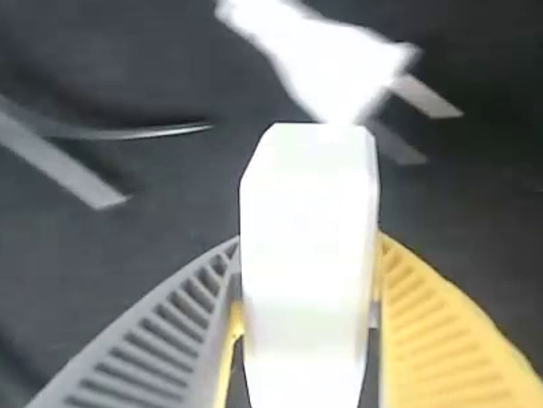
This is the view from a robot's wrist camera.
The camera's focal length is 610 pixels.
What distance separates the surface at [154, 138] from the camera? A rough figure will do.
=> 16 centimeters or so.
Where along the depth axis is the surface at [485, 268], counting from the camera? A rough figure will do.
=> Its depth is about 15 centimeters.
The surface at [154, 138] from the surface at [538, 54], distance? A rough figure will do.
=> 10 centimeters
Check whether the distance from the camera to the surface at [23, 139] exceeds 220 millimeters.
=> No
